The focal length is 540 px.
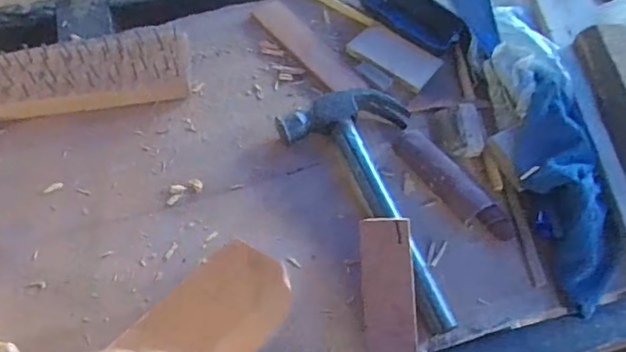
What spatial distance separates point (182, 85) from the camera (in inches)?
21.03

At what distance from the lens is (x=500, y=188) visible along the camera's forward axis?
1.599 ft

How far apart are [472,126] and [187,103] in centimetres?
28.0

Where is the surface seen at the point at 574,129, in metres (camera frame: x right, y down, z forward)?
(0.234, -0.042, 0.479)

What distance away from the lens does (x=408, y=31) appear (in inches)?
22.73

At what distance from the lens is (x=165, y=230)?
1.546ft

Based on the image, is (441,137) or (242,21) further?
(242,21)

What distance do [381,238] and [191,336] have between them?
0.149 metres

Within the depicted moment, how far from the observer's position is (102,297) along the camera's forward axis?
17.32 inches

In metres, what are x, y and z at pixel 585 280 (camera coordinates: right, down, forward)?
(0.223, 0.085, 0.440)

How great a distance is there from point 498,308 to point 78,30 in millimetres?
528

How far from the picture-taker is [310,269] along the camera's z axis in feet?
1.489

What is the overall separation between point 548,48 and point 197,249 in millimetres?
379

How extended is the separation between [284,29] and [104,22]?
214mm

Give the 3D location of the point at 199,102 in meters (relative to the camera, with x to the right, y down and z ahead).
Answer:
(-0.114, -0.073, 0.540)

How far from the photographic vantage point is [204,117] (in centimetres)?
53.2

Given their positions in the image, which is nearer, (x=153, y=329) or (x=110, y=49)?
(x=153, y=329)

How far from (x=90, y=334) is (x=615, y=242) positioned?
43.2 cm

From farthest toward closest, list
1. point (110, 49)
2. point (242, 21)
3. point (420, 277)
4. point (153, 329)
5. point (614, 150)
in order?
point (242, 21) → point (110, 49) → point (614, 150) → point (420, 277) → point (153, 329)

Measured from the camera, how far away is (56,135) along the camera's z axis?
51.4cm

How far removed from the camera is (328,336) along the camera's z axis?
1.400 ft

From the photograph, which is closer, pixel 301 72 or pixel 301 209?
pixel 301 209

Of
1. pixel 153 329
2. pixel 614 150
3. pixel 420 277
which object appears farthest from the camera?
pixel 614 150
